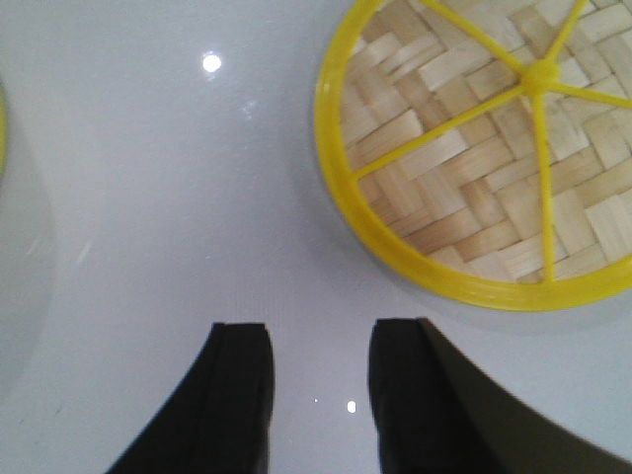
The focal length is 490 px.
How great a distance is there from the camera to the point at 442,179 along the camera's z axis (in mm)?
249

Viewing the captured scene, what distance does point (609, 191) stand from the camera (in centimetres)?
24.0

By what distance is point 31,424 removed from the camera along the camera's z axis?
0.922ft

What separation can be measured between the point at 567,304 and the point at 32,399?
0.30 metres

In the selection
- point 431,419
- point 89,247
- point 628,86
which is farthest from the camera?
point 89,247

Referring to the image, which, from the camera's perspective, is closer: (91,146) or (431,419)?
(431,419)

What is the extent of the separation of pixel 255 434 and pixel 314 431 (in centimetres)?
20.3

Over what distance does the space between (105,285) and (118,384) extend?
57 mm

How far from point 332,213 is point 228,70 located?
0.11 m

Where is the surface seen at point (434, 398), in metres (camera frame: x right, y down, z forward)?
(0.021, 0.031, 0.086)

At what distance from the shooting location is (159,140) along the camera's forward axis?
302mm

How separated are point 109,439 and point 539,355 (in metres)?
0.24

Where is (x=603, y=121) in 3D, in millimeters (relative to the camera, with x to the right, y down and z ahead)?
(142, -51, 240)

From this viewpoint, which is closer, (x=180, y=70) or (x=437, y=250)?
(x=437, y=250)

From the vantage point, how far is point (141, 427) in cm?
27.5

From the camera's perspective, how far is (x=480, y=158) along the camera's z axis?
0.24 metres

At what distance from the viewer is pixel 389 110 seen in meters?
0.26

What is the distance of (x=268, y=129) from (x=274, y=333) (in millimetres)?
121

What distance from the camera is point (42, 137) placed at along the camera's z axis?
1.020ft

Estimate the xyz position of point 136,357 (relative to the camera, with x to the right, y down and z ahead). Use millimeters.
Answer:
(-101, 76, 281)

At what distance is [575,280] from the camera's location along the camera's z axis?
243 mm

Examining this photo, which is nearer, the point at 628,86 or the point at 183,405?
the point at 183,405

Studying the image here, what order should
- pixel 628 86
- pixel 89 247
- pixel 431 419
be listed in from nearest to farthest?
pixel 431 419, pixel 628 86, pixel 89 247
